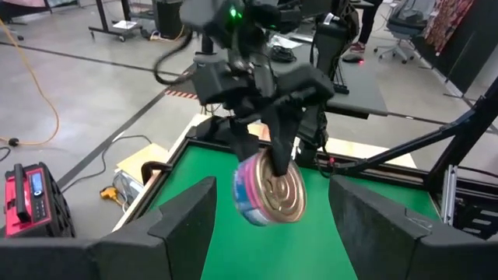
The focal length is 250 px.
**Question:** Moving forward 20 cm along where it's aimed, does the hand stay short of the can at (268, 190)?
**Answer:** no

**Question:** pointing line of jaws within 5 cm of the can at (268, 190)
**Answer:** no

